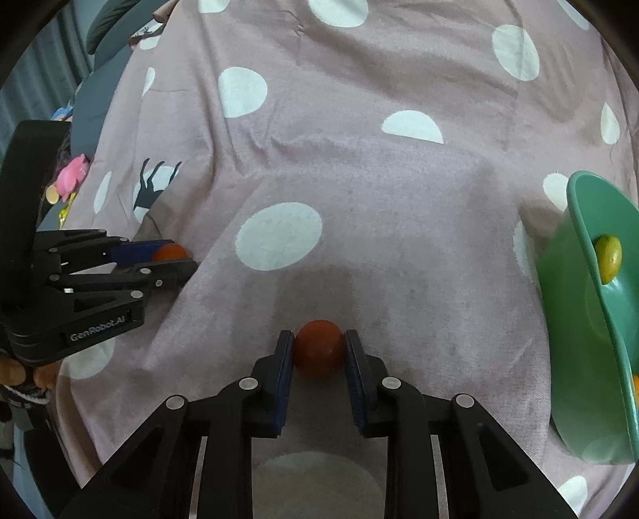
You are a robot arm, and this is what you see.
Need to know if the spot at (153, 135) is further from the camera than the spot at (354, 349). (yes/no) Yes
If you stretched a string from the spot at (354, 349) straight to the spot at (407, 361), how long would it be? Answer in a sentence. The vector from the spot at (354, 349) to the spot at (407, 361) has a length of 3.5 centimeters.
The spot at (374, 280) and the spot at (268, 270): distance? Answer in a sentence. A straight line from the spot at (374, 280) to the spot at (268, 270) would be 7.0 centimeters long.
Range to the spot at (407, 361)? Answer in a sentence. Judging by eye, the spot at (407, 361) is 11.4 centimeters from the camera.
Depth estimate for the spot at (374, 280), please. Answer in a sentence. The distance from the camera to the spot at (374, 280) is 14.7 centimeters.
